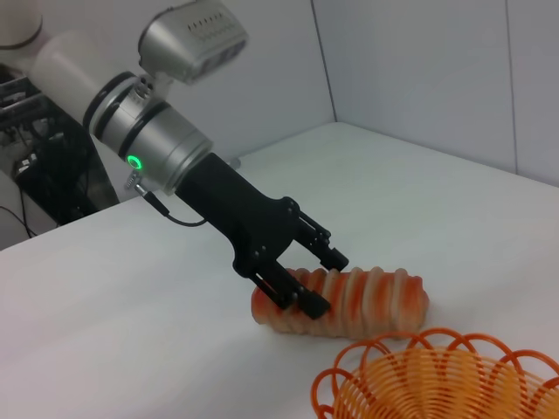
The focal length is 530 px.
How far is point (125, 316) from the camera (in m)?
0.547
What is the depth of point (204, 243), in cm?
65.5
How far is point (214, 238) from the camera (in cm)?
66.2
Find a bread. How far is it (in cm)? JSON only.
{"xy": [371, 292], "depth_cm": 41.1}
